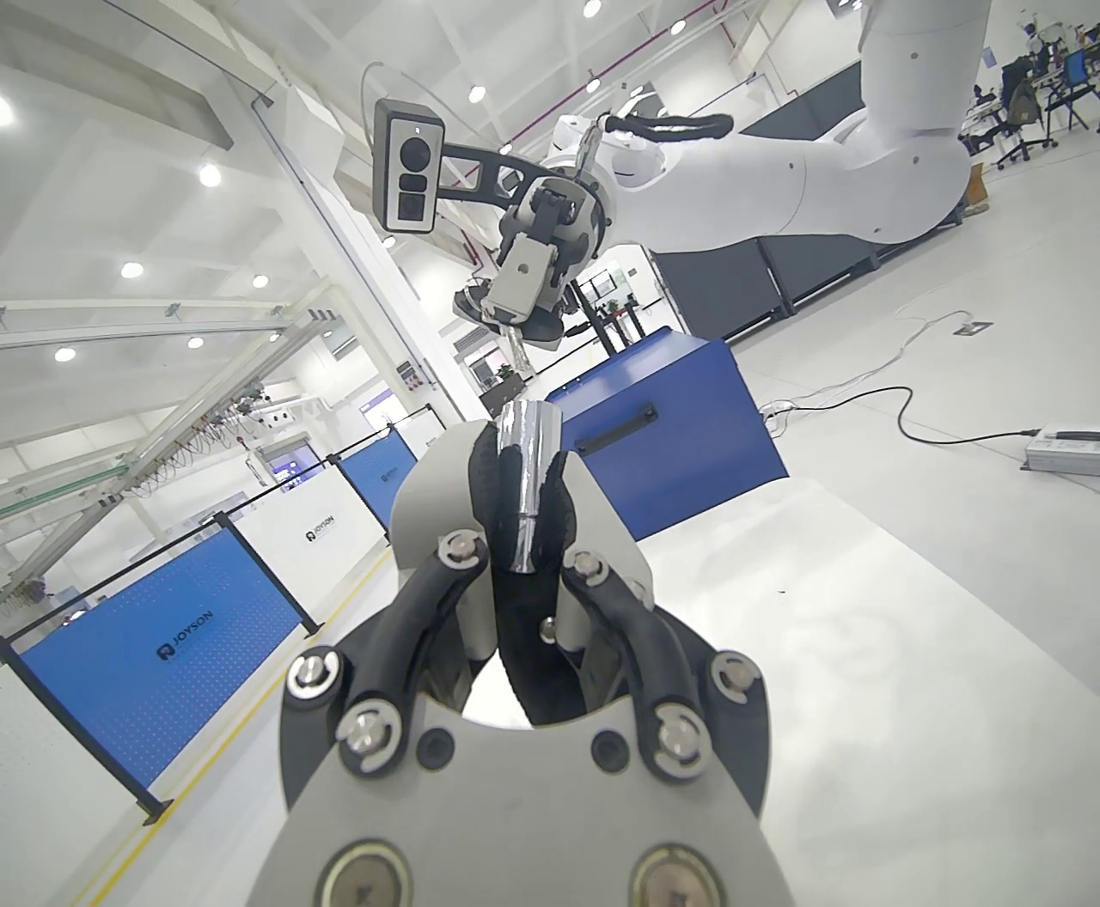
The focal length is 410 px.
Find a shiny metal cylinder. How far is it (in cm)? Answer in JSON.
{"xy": [528, 426], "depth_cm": 12.3}
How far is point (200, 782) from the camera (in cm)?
203.6
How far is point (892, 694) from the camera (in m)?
0.270
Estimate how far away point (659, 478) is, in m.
0.673
